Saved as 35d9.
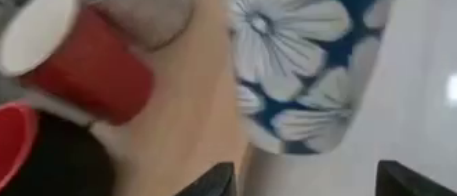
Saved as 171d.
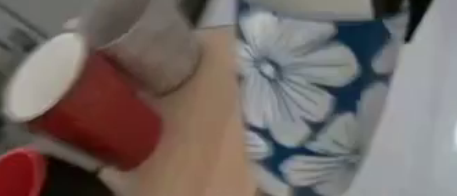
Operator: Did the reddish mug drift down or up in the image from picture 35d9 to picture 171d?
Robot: down
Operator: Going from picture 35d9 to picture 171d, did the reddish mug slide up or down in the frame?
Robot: down
